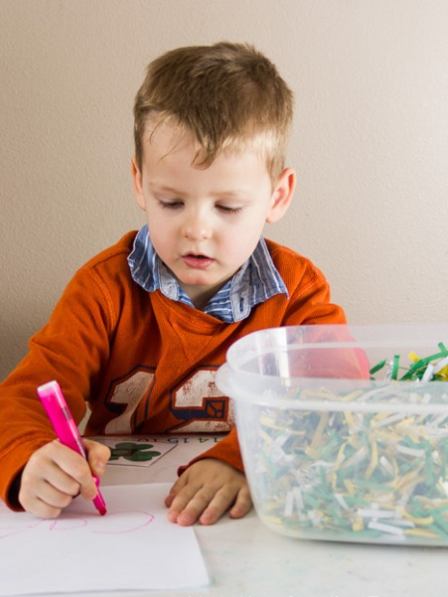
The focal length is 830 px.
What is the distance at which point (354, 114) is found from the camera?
3.95 feet

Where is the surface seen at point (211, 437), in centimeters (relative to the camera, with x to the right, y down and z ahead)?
(-1, 15, 90)

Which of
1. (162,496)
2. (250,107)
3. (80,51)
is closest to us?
(162,496)

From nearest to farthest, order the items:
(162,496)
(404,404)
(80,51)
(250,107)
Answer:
1. (404,404)
2. (162,496)
3. (250,107)
4. (80,51)

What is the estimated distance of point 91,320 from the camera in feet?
2.99

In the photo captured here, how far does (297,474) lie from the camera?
1.89ft

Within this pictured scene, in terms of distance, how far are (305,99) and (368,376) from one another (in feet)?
1.91

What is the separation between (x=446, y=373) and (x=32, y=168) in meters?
0.70

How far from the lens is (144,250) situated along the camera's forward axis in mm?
955

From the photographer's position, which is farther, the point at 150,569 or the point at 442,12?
the point at 442,12

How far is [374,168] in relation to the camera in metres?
1.23

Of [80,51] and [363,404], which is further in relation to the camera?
[80,51]

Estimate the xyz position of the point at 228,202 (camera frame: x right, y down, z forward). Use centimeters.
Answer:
(0, -10, 82)

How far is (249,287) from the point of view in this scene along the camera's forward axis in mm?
958

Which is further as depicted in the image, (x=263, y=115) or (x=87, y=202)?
(x=87, y=202)

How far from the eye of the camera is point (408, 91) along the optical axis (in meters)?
1.21

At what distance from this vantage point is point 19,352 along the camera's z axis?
121cm

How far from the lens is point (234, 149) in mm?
815

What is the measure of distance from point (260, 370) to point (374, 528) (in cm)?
17

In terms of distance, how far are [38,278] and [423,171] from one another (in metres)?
0.59

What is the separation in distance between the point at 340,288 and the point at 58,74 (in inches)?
20.3

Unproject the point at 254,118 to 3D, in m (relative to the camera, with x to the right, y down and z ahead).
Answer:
(0.03, -0.18, 0.85)

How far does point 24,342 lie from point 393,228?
0.58m
